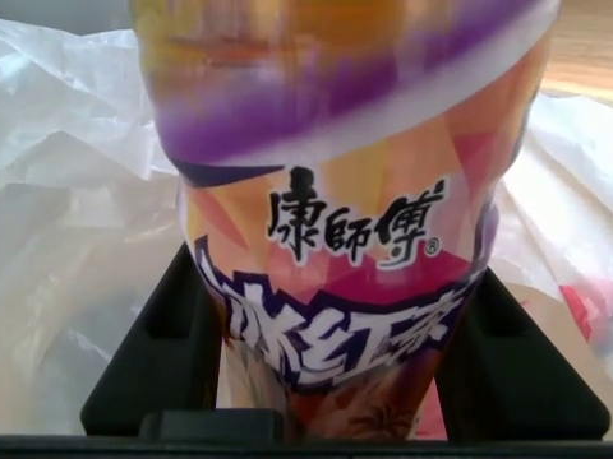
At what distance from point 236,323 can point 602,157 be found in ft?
0.459

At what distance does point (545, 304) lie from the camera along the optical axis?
0.571 feet

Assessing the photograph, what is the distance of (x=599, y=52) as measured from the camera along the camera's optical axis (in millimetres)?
304

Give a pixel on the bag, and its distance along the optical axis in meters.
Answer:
[23, 230], 0.108 meters

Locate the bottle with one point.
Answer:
(355,218)

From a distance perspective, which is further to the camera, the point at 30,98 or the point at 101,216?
the point at 101,216

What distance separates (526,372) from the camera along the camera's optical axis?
75mm

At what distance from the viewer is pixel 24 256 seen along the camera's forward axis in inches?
4.50

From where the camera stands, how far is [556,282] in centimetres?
16.7

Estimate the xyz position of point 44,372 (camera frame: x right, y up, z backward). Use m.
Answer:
(-0.093, -0.051, -0.144)

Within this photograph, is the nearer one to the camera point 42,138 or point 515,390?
point 515,390

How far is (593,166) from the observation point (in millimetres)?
148

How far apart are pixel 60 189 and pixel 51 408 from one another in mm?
91

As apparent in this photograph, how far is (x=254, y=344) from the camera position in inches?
3.13

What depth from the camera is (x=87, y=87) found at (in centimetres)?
9.3

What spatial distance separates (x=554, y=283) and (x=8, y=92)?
0.609 feet

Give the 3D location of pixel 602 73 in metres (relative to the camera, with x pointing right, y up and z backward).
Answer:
(0.212, 0.113, -0.309)

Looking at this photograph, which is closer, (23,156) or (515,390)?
(515,390)
